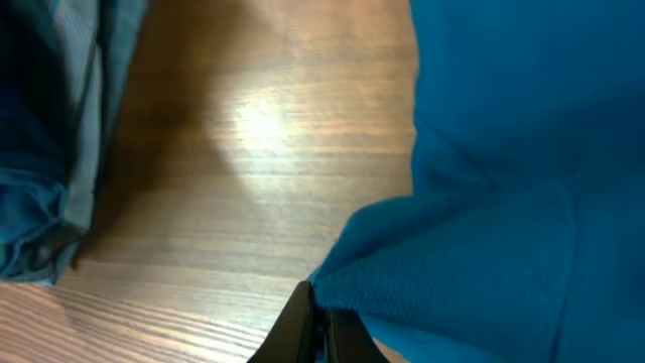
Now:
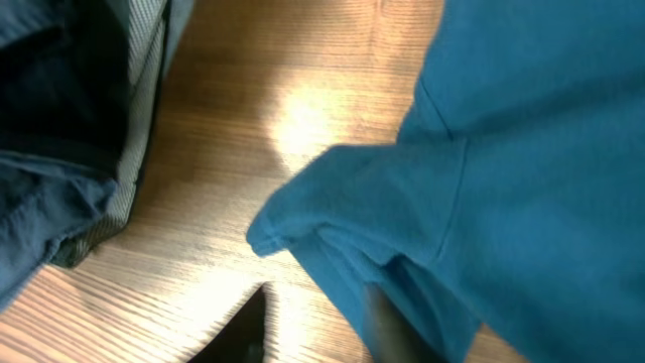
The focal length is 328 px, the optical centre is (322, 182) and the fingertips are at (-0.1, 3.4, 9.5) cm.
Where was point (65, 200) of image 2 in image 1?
[22, 207]
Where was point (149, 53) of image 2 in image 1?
[90, 75]
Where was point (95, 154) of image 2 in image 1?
[37, 161]
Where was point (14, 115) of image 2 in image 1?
out of view
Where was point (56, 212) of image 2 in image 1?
[13, 217]
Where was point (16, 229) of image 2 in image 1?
out of view
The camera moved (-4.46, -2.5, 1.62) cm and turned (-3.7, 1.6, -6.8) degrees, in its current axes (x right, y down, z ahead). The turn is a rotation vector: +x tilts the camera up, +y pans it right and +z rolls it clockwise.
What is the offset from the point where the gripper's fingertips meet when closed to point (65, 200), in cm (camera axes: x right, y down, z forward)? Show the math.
Same point in image 1: (22, 207)
Lens distortion: small
With the camera's turn undone = (22, 207) rotated by (3.7, -1.6, 6.8) degrees = (5, 149)
Parallax in x = 5 - 65 = -60 px
Pixels from centre = 5 - 322 = -317 px
Depth = (focal length × move right - pixels from centre × move ahead) / parallax = (328 × (-4.46) - (-317) × 1.62) / (-60) = (-1462.88 - (-513.54)) / (-60) = -949.34 / (-60) = 15.8 cm
Right of the camera ≈ -12.6 cm
Down from the camera ≈ 0.9 cm
Offset = (right, down, depth) - fingertips = (-12.6, 0.9, 15.8) - (-0.1, 3.4, 9.5) = (-12.5, -2.5, 6.3) cm
Would closing now pinch that exact spot? no
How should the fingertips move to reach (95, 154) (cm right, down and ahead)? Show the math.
Same point in image 1: (37, 161)
Lens distortion: small
With the camera's turn undone = (37, 161) rotated by (3.7, -1.6, 6.8) degrees = (24, 103)
Parallax in x = 24 - 95 = -71 px
Pixels from centre = 24 - 322 = -298 px
Depth = (focal length × move right - pixels from centre × move ahead) / parallax = (328 × (-4.46) - (-298) × 1.62) / (-71) = (-1462.88 - (-482.76)) / (-71) = -980.12 / (-71) = 13.8 cm
Right of the camera ≈ -9.7 cm
Down from the camera ≈ -1.2 cm
Offset = (right, down, depth) - fingertips = (-9.7, -1.2, 13.8) - (-0.1, 3.4, 9.5) = (-9.6, -4.6, 4.3) cm
Would closing now pinch that exact spot? no
